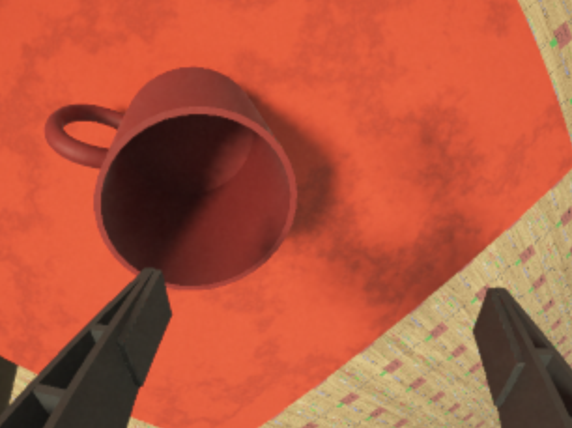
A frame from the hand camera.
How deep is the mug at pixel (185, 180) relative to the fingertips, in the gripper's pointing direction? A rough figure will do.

Around 0.16 meters to go.

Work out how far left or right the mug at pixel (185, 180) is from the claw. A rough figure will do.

Roughly 0.10 meters to the left.

